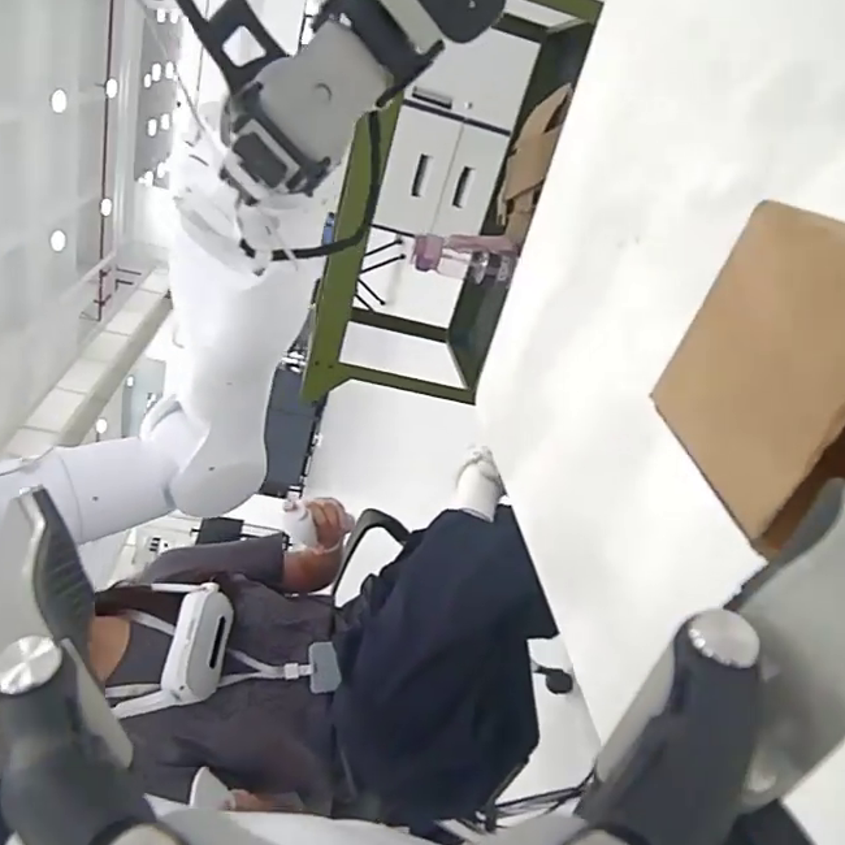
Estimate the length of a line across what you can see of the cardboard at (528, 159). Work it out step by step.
Physical size ≈ 22.2 cm
Edges: (505, 230), (550, 95)
Size in the image = √((550 - 505)² + (230 - 95)²) = 142 px
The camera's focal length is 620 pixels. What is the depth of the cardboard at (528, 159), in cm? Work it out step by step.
Depth = focal length × physical size / size in the image = 620 × 22.2 / 142 = 96.9 cm
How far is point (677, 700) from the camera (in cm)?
7.0
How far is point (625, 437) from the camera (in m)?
0.409
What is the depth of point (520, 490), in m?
0.573
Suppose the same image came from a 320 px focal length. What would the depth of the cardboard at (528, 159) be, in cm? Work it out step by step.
Depth = focal length × physical size / size in the image = 320 × 22.2 / 142 = 50.0 cm
